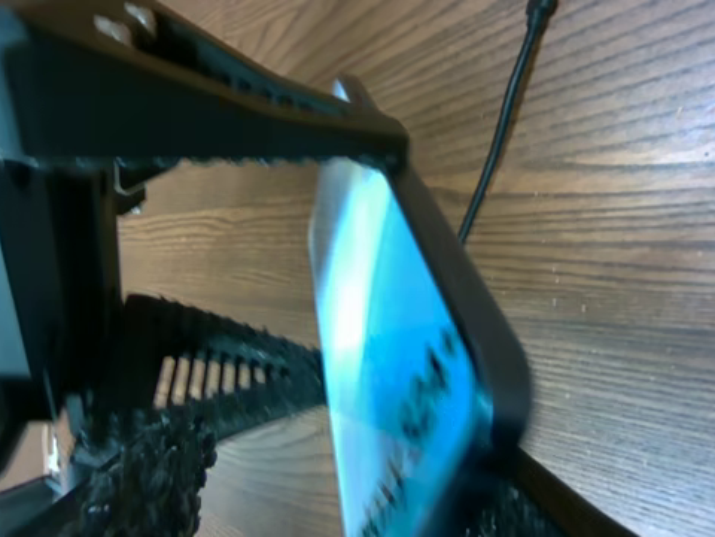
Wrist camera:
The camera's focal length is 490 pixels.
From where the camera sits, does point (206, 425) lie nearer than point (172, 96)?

nope

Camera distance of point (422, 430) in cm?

7 centimeters

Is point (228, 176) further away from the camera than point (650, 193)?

yep

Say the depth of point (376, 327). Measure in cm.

10 centimeters

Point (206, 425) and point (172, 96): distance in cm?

9 centimeters

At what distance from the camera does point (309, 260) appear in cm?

33 centimeters

